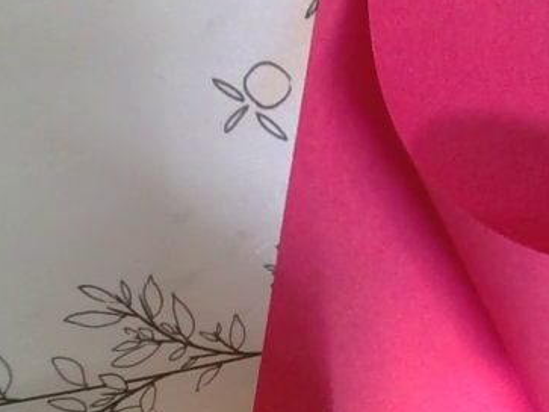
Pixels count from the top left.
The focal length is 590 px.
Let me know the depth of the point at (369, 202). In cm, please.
8.1 cm
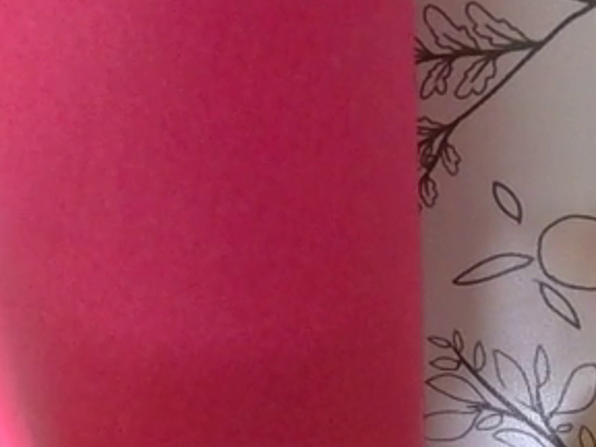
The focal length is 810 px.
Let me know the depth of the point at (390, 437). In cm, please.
8.9 cm
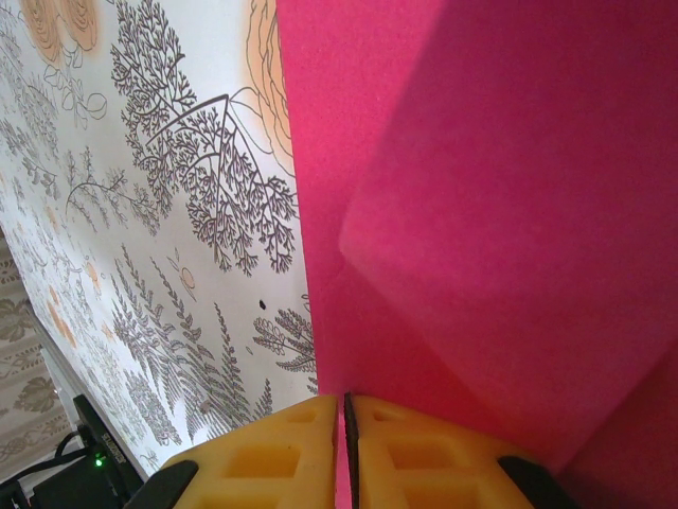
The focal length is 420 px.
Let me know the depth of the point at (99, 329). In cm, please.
26.6 cm
